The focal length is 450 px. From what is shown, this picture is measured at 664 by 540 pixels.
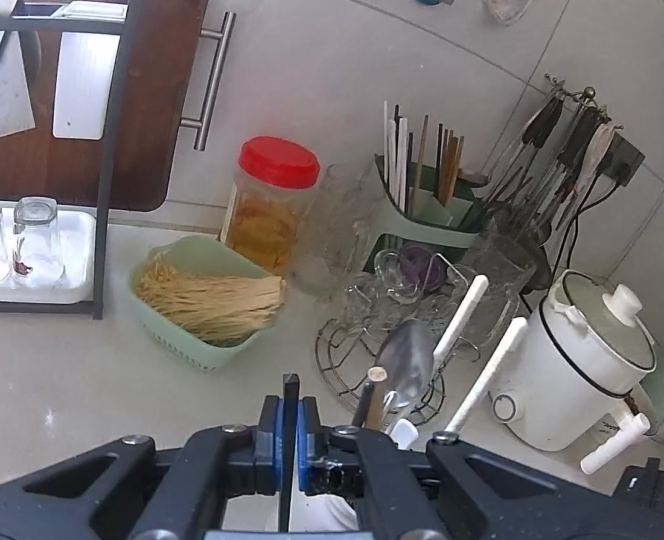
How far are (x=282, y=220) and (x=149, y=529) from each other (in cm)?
46.0

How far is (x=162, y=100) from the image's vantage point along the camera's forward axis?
414 millimetres

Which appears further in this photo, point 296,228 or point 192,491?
point 296,228

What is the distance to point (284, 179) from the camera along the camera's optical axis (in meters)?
0.477

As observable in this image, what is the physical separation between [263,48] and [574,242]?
75.7 centimetres

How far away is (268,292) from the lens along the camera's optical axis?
16.47 inches

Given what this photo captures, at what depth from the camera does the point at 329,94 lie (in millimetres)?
528

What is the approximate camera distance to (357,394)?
1.581ft

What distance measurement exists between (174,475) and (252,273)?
417mm

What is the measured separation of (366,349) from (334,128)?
0.920 feet

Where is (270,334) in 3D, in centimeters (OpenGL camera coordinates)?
(-7.0, -7.3, -50.6)

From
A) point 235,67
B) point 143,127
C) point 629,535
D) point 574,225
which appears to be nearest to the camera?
point 629,535

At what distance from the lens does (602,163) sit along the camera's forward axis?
0.748 m

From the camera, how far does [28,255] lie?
0.396m

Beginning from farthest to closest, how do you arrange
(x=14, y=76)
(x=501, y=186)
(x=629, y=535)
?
(x=501, y=186)
(x=14, y=76)
(x=629, y=535)

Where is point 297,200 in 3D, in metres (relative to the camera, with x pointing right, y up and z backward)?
(-0.038, 0.078, -0.502)

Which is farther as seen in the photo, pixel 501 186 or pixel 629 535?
pixel 501 186

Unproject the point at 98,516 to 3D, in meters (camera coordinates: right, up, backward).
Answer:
(-0.038, -0.041, -0.059)

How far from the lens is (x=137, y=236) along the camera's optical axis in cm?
55.0

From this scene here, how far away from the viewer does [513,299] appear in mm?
535

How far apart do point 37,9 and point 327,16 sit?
31.4cm

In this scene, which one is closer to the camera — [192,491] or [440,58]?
[192,491]

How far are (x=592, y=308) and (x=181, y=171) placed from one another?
1.712 ft
